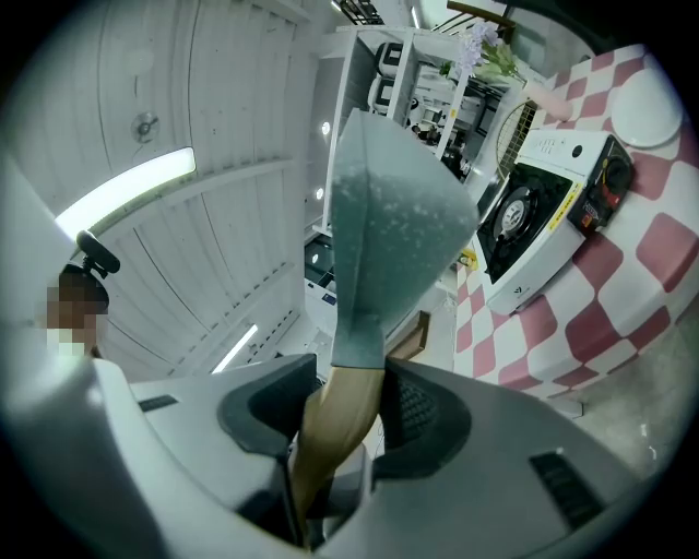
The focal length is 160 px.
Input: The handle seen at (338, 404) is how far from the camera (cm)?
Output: Measured from the camera, the handle seen at (338, 404) is 6.3 centimeters away.
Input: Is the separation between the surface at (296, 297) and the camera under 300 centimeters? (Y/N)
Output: N.
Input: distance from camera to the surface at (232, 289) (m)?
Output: The estimated depth of the surface at (232, 289) from the camera is 2.169 meters.
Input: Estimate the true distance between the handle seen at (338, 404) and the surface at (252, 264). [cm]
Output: The real-world distance between the handle seen at (338, 404) and the surface at (252, 264) is approximately 279.0 centimeters.
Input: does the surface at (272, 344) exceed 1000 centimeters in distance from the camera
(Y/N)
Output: N.
